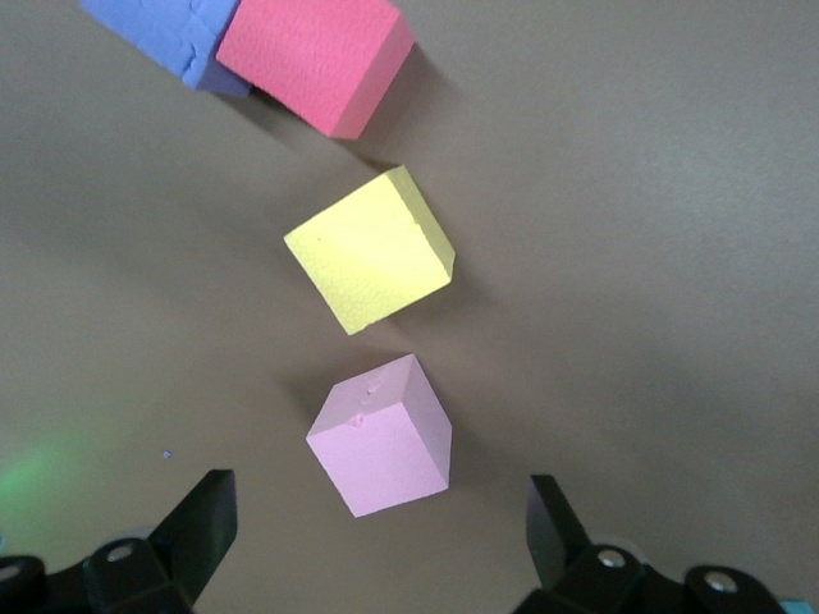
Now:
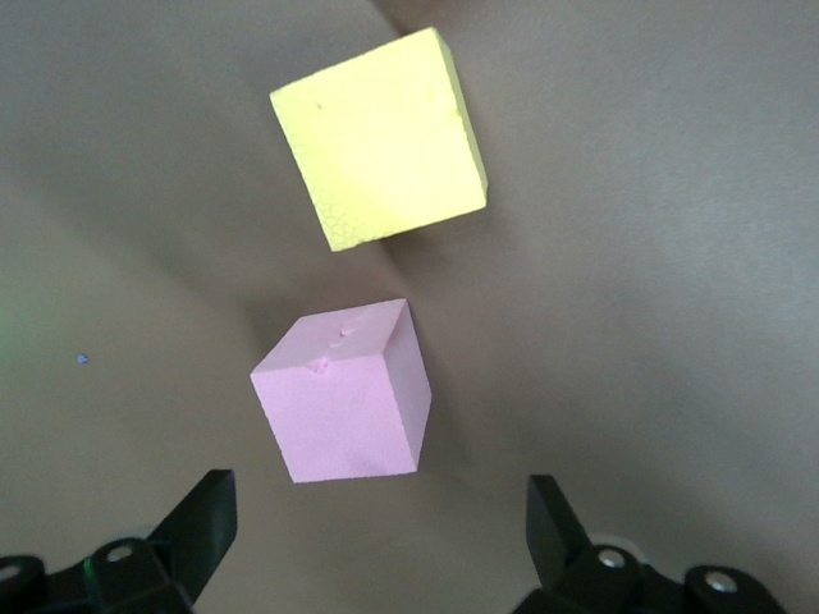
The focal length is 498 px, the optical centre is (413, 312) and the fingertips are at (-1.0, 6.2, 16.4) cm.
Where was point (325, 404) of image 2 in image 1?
[367, 449]
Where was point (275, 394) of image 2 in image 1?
[328, 450]
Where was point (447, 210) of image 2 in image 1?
[424, 289]
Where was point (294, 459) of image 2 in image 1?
[352, 498]
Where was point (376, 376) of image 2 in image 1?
[401, 420]
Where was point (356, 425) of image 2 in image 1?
[393, 460]
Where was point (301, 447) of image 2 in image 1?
[355, 487]
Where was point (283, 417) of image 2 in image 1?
[337, 467]
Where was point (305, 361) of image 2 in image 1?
[345, 419]
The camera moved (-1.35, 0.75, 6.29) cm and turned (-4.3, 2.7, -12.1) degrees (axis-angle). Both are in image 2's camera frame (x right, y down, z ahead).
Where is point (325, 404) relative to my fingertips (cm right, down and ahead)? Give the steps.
Match in image 1: (367, 449)
Lens distortion: small
With the camera's turn undone = (367, 449) rotated by (4.3, -2.7, 12.1) degrees = (321, 396)
Shift in y = 396 - 404 = -8 px, too small to triangulate
Estimated depth ≈ 21.0 cm
Right of the camera = (x - centre x) × depth / focal length = (325 - 413) × 21.0 / 498 = -3.7 cm
Down from the camera = (y - centre y) × depth / focal length = (404 - 312) × 21.0 / 498 = 3.9 cm
Offset = (right, down, depth) - fingertips = (-3.7, 3.9, 21.0) - (-1.0, 6.2, 16.4) = (-2.7, -2.3, 4.6) cm
Between the fingers? no
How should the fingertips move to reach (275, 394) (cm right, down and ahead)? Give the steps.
Match in image 1: (328, 450)
Lens distortion: small
With the camera's turn undone = (328, 450) rotated by (4.3, -2.7, 12.1) degrees = (282, 389)
Shift in x = 282 - 275 = 7 px, too small to triangulate
Estimated depth ≈ 21.1 cm
Right of the camera = (x - centre x) × depth / focal length = (275 - 413) × 21.1 / 498 = -5.8 cm
Down from the camera = (y - centre y) × depth / focal length = (394 - 312) × 21.1 / 498 = 3.5 cm
Offset = (right, down, depth) - fingertips = (-5.8, 3.5, 21.1) - (-1.0, 6.2, 16.4) = (-4.8, -2.7, 4.7) cm
Between the fingers? no
